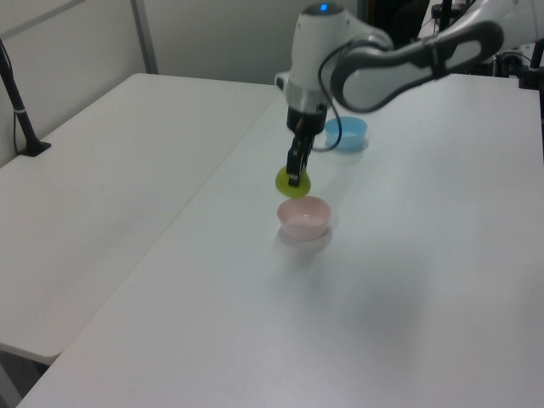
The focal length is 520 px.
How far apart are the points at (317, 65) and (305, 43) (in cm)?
4.2
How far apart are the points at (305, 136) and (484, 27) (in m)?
0.357
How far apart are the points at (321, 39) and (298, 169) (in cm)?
25.1
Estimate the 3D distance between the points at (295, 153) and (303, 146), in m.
0.028
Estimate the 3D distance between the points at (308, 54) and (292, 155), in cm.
19.0
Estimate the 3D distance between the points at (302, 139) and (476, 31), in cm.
35.6
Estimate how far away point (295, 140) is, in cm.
98.6
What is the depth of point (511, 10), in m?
0.753
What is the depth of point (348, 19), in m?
0.850
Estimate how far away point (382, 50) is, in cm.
82.3
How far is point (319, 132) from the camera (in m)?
0.980
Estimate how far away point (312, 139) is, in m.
1.026
